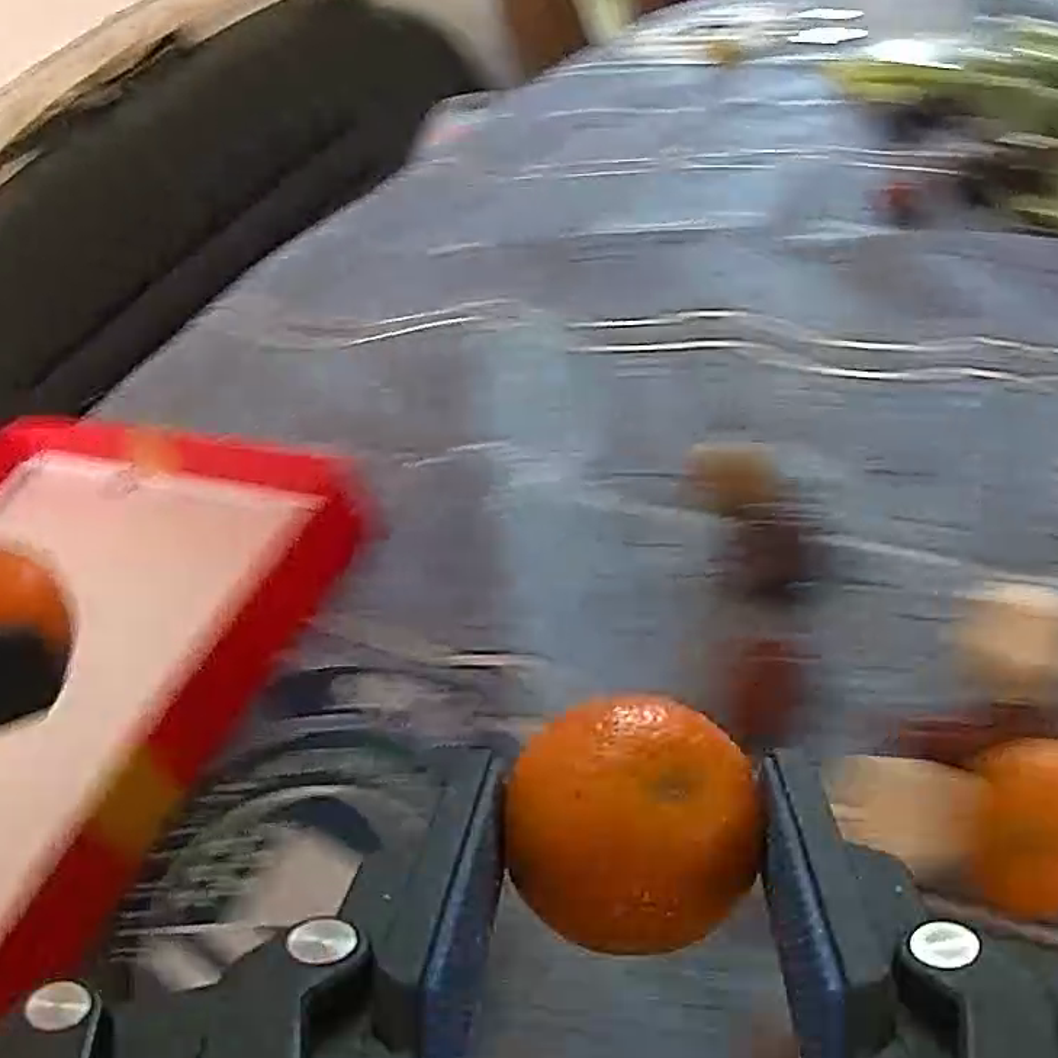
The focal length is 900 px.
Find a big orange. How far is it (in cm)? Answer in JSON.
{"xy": [632, 804], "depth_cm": 10.5}
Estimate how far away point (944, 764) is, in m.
0.163
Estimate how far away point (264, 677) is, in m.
0.250
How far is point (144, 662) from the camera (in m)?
0.267
